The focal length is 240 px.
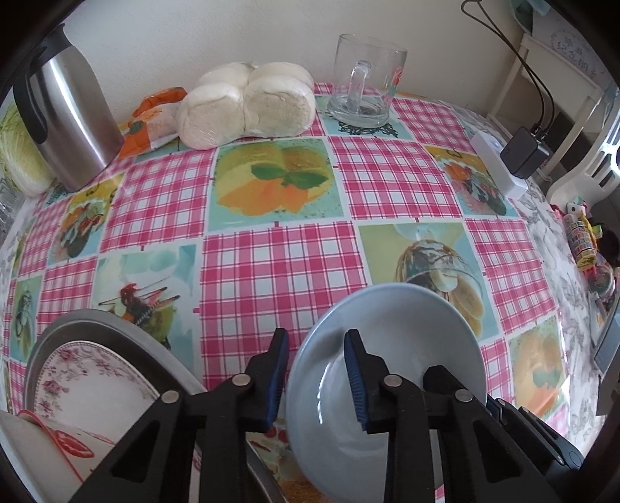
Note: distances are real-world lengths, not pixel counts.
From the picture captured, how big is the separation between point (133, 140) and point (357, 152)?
0.264 m

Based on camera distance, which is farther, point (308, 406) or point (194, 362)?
point (194, 362)

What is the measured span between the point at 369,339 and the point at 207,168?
0.696 feet

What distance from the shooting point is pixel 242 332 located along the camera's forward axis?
15.1cm

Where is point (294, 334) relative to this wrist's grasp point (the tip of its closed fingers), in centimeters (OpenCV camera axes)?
(-1.3, 0.6, 2.3)

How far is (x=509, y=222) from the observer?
21.3cm

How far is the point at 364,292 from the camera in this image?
0.113m

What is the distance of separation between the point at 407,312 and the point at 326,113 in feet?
0.904

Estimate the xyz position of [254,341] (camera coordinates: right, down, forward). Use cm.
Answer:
(-4.0, 4.5, 15.0)

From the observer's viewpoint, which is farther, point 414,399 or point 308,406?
point 308,406

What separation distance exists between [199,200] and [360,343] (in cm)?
17.9

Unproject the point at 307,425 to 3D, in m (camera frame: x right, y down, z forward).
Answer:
(-0.003, 0.081, 0.108)

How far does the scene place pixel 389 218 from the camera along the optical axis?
196mm

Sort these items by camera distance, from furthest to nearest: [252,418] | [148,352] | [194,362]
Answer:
1. [194,362]
2. [148,352]
3. [252,418]

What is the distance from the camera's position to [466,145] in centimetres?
27.1

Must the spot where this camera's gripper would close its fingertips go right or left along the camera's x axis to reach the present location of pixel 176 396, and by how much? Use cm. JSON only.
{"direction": "left", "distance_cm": 4.8}

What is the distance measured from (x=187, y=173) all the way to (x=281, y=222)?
0.119 m

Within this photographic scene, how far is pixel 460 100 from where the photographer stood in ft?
1.175

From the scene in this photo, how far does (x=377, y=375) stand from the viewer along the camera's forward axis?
0.082 meters

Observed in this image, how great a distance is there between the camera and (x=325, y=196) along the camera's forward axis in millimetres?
198

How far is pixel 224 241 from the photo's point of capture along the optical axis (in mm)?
177

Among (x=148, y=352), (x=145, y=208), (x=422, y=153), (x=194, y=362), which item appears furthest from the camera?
(x=422, y=153)

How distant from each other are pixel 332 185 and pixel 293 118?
87 mm

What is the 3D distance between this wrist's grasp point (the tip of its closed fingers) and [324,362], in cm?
1.7

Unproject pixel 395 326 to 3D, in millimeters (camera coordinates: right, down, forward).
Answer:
(47, 31, 129)

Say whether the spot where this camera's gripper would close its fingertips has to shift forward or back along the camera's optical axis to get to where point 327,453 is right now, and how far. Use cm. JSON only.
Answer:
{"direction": "back", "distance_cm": 3.0}

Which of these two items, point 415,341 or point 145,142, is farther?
point 145,142
